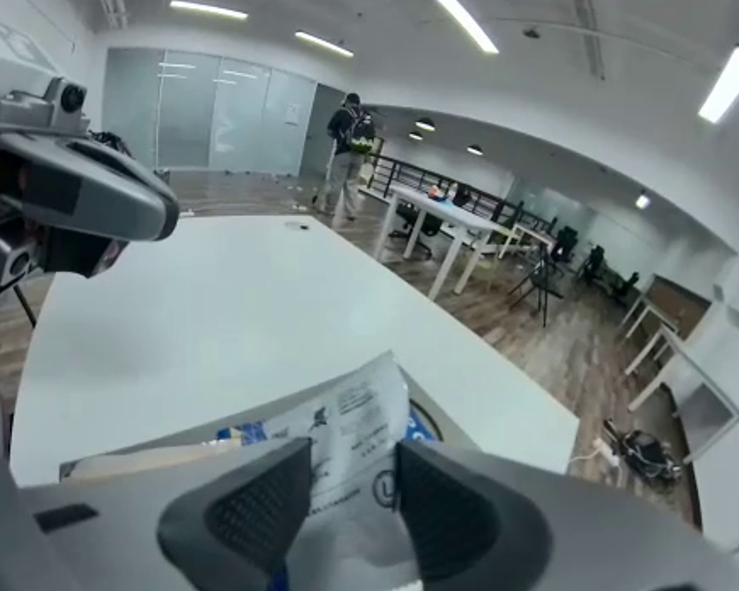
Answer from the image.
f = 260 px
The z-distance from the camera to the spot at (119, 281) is 1 foot.
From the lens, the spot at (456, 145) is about 18 feet away.
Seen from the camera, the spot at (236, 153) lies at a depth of 15 feet.
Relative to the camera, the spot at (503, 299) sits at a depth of 9 feet.
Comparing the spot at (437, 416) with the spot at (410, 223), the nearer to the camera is the spot at (437, 416).
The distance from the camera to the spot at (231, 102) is 13 feet.
